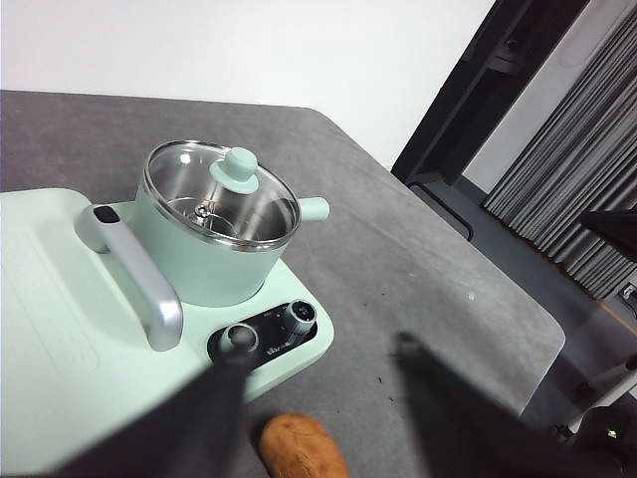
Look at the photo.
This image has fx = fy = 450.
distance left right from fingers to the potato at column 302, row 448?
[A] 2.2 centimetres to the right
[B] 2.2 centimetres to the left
B

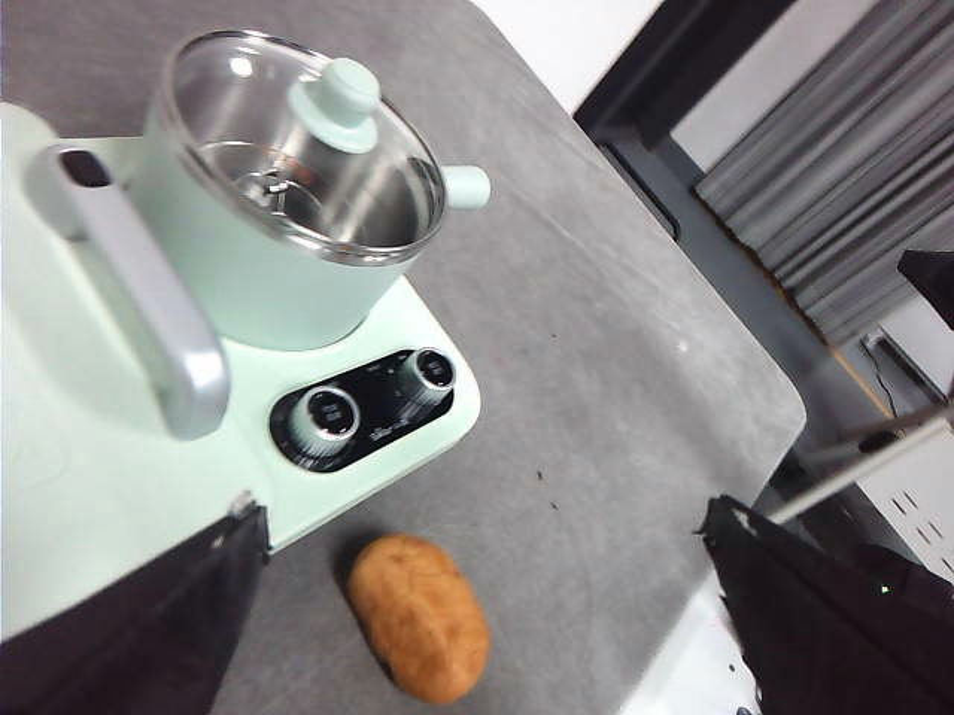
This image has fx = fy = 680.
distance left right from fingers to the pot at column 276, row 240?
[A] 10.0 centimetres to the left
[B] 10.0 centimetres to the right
A

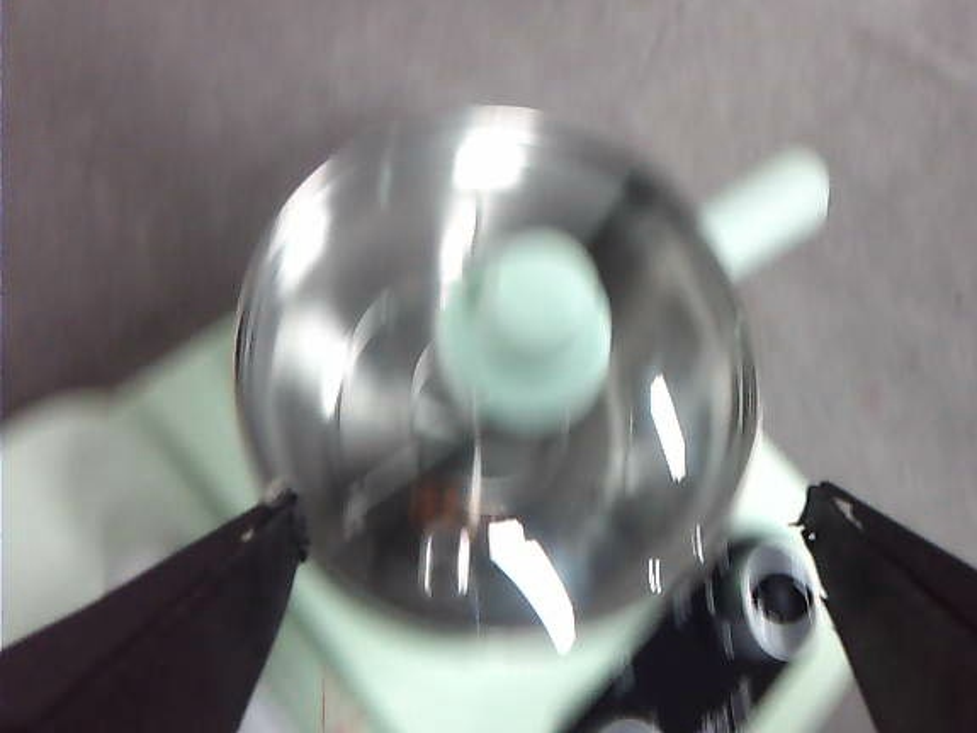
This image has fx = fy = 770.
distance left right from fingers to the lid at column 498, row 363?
1.7 centimetres to the left.

